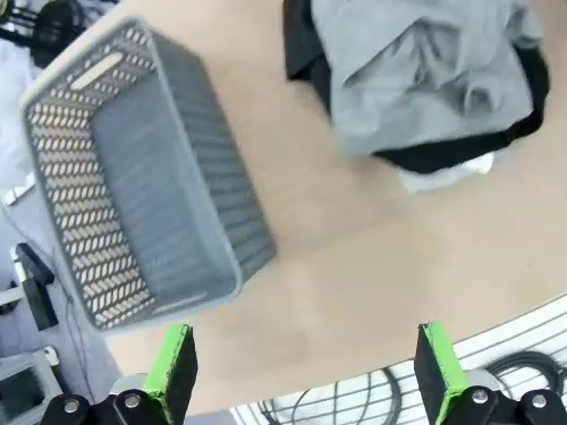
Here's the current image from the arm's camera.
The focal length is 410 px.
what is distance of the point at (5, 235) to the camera 1915 millimeters
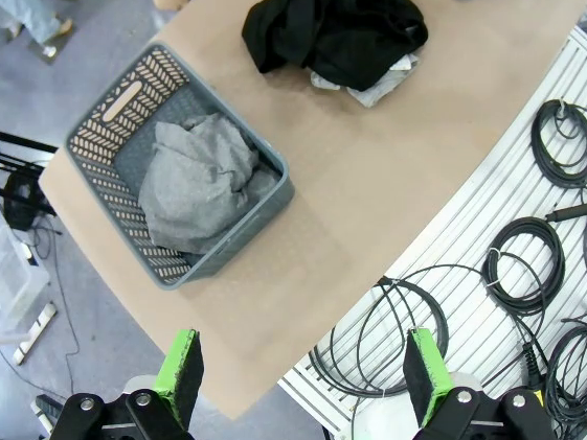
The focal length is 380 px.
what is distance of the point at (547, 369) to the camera 552 millimeters
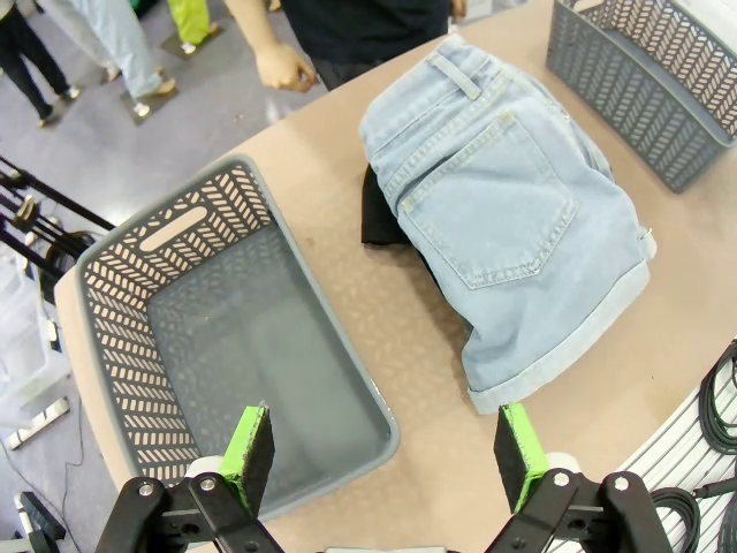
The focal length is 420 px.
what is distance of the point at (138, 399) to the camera 353 millimeters
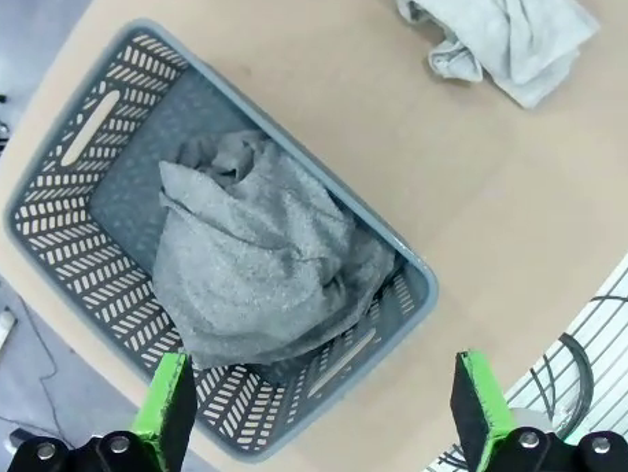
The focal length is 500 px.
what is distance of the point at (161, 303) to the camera 436 millimeters
